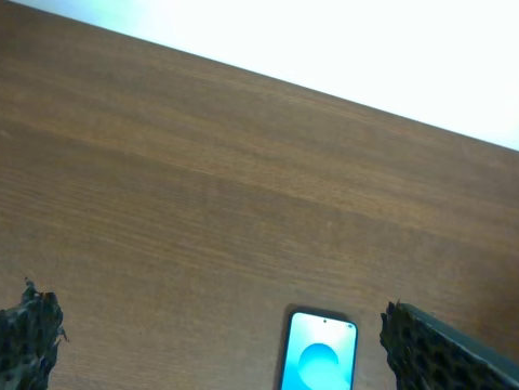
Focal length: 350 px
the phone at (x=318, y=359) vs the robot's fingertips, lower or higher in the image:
lower
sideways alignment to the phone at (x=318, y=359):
right 0.09m
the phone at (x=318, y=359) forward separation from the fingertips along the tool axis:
0.18m
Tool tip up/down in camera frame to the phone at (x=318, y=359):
down
